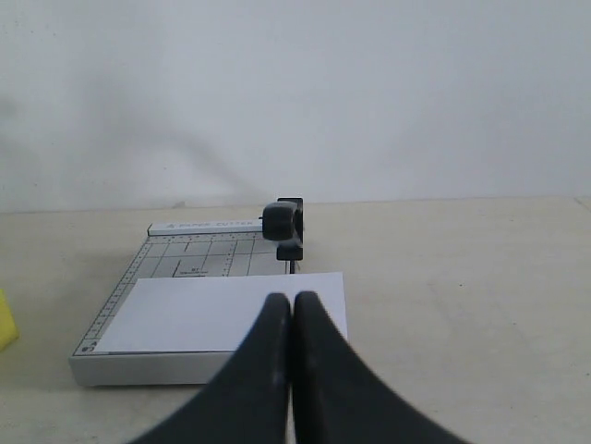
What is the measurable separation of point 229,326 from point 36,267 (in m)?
0.33

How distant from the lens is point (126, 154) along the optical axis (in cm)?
68.4

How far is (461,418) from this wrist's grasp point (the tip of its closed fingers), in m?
0.29

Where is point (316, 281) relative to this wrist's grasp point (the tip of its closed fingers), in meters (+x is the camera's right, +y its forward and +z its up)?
(0.023, 0.337, -0.047)

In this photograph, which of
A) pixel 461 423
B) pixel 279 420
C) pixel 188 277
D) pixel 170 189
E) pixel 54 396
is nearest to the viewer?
pixel 279 420

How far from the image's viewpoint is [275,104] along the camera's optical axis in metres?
0.64

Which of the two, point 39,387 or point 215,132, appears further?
point 215,132

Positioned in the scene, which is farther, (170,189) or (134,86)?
(170,189)

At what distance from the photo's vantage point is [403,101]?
62.3 cm

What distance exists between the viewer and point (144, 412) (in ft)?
1.21

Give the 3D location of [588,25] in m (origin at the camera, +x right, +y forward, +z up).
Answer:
(0.365, 0.568, 0.220)

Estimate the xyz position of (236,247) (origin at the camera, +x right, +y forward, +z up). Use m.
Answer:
(-0.065, 0.517, -0.050)

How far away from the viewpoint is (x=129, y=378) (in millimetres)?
384

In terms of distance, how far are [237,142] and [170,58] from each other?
5.66 inches

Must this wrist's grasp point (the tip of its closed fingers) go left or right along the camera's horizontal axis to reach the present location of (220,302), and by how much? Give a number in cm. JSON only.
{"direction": "left", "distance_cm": 6.9}

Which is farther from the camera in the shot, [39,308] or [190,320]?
[39,308]

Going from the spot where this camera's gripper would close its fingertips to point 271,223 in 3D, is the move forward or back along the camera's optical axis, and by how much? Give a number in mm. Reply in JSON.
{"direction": "forward", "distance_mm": 137}

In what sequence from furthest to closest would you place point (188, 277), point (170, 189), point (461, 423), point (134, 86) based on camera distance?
point (170, 189) > point (134, 86) > point (188, 277) > point (461, 423)

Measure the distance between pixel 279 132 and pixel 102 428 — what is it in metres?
0.42

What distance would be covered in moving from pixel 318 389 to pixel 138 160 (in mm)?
664

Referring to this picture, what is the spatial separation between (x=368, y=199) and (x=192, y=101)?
295mm

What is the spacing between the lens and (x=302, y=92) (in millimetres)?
626

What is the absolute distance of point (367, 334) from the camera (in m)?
0.43

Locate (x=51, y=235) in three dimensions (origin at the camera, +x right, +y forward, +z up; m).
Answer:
(-0.349, 0.660, -0.046)

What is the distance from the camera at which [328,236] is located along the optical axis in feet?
1.98

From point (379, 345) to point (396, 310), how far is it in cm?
5.5

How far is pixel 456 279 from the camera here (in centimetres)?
50.0
